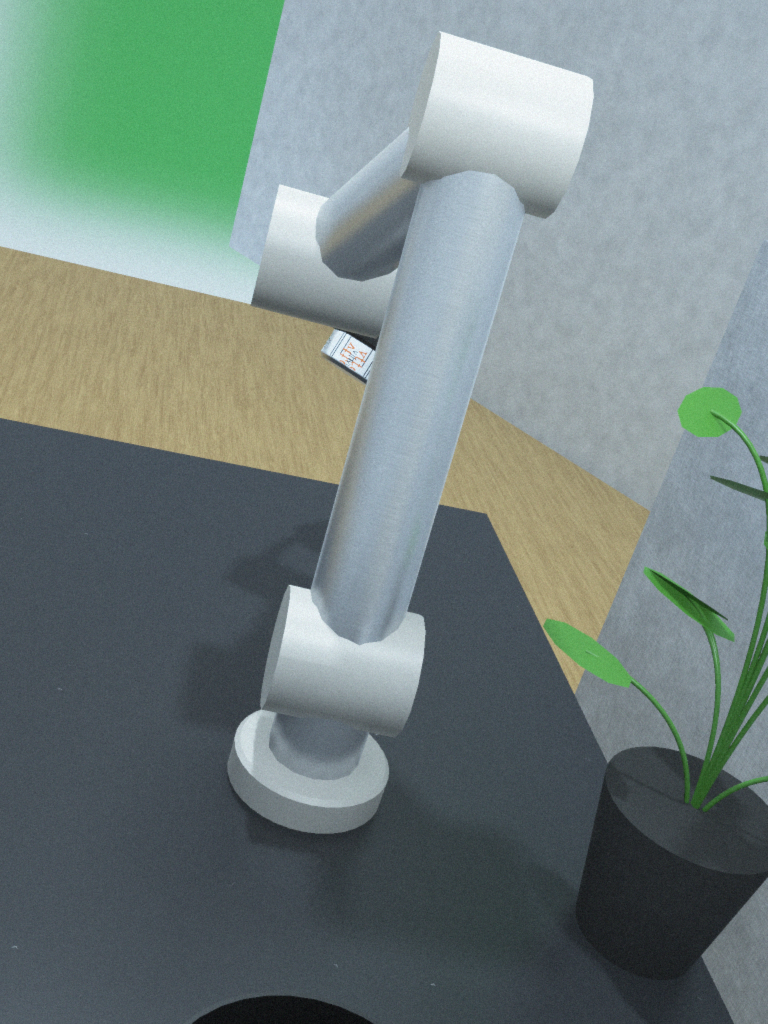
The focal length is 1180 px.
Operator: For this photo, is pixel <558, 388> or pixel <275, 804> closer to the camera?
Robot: pixel <275, 804>
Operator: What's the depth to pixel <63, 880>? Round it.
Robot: approximately 0.8 m
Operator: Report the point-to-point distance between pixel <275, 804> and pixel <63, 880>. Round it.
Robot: approximately 0.2 m
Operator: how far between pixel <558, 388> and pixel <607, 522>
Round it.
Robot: approximately 0.7 m
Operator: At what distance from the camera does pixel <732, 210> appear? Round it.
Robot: approximately 3.7 m
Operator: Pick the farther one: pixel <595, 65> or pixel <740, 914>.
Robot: pixel <595, 65>
